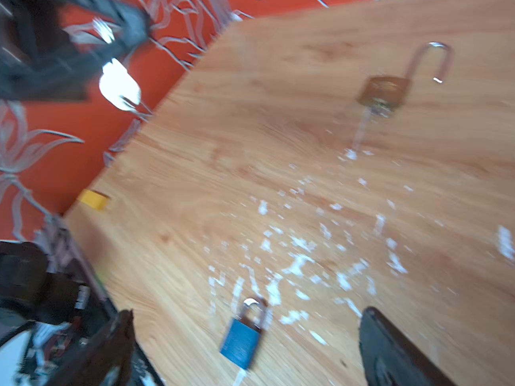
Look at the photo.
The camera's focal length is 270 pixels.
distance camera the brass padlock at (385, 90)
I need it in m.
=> 0.381m.
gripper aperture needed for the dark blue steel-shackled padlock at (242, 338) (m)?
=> 0.034m.
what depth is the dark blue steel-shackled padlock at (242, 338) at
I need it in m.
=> 0.284m.
